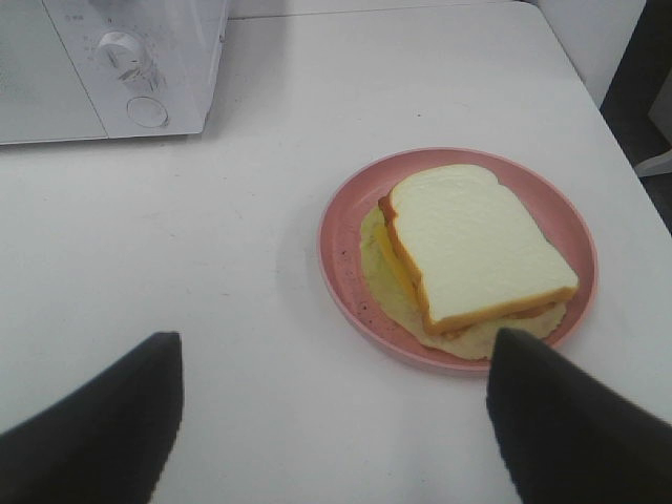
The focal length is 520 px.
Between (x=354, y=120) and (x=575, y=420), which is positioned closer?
(x=575, y=420)

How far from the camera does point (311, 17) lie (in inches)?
26.90

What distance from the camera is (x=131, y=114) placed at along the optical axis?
495 millimetres

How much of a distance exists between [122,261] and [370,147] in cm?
25.2

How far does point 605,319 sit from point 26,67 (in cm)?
51.1

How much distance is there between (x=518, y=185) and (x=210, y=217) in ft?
0.88

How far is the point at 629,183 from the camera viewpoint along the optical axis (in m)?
0.48

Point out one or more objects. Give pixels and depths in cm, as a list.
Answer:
- sandwich (478, 247): 37.4 cm
- pink plate (347, 225): 44.3 cm

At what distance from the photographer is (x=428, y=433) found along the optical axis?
344 millimetres

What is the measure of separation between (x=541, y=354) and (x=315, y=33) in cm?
62.2

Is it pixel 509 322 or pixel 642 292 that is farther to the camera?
pixel 642 292

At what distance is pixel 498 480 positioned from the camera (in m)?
0.33

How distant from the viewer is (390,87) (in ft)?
1.92

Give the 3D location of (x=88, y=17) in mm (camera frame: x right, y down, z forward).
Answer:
(-195, -170, 419)

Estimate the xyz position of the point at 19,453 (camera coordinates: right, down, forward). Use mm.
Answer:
(-42, 29, 70)

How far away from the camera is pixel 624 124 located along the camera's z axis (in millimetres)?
1567

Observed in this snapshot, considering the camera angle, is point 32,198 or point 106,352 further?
point 32,198

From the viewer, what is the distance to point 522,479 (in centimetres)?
10.5
